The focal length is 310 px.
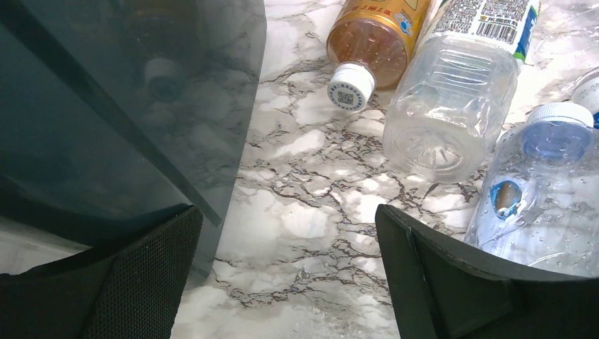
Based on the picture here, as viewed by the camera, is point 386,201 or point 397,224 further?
point 386,201

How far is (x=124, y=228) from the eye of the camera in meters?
0.107

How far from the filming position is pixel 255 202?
0.218 m

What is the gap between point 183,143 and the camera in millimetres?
140

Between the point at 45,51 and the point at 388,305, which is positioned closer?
the point at 45,51

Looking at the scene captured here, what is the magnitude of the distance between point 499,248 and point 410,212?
0.179ft

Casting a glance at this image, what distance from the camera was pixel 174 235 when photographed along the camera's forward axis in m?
0.120

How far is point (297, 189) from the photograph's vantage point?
0.219 metres

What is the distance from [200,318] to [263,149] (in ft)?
0.409

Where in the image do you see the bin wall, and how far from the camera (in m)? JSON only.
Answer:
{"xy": [107, 106], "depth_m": 0.093}

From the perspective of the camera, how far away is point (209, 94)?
0.546 feet

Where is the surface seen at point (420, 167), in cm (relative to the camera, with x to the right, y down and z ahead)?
(7.7, -0.4, 20.0)

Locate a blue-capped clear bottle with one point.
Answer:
(544, 191)

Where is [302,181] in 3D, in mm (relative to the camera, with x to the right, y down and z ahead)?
(0, 6, 222)

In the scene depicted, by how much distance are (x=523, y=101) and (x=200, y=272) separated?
10.33 inches

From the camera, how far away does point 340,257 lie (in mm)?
191

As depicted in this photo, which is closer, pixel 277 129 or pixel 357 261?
pixel 357 261

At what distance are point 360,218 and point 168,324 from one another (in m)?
0.128

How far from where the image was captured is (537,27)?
0.271m
